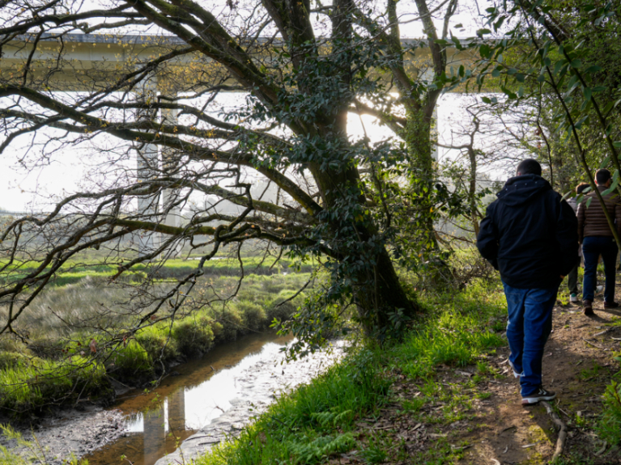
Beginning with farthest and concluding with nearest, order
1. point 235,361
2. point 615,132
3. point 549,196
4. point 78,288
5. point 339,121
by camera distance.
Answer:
point 78,288
point 235,361
point 615,132
point 339,121
point 549,196

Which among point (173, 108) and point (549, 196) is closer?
point (549, 196)

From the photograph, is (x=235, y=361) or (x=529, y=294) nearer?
(x=529, y=294)

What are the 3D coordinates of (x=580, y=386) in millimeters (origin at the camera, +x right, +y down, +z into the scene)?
(2394, 1367, 4005)

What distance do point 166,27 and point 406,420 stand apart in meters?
6.05

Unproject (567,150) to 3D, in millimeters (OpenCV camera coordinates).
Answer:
(5736, -1828, 10122)

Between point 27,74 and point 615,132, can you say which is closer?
point 27,74

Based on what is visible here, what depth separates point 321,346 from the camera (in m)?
6.64

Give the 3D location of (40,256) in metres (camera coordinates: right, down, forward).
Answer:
(-4.07, 0.37, 7.17)

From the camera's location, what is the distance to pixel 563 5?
7.83m

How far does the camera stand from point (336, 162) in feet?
19.1

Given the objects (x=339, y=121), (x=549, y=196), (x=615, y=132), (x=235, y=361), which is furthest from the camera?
(x=235, y=361)

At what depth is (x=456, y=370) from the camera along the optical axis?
5.23 m

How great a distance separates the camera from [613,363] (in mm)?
4234

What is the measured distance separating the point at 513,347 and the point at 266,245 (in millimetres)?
4459

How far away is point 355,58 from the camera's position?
615 cm

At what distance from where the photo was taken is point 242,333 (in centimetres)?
1456

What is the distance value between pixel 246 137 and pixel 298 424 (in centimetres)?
367

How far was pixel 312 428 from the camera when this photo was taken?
4.60m

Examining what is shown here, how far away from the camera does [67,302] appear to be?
46.9ft

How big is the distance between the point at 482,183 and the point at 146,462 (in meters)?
9.18

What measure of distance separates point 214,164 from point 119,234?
5.76 ft

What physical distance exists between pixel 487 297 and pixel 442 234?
7.92ft
